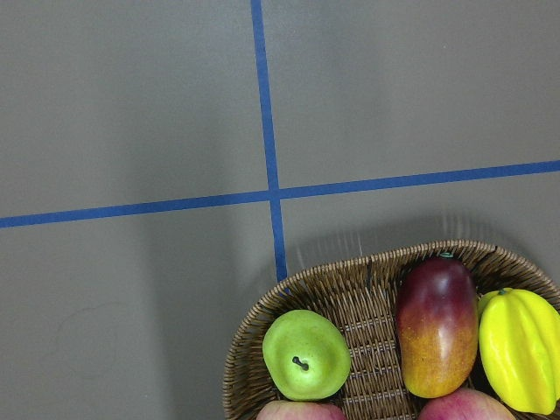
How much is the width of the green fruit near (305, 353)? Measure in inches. 2.7 inches
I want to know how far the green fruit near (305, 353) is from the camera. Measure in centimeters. 31.5 centimeters
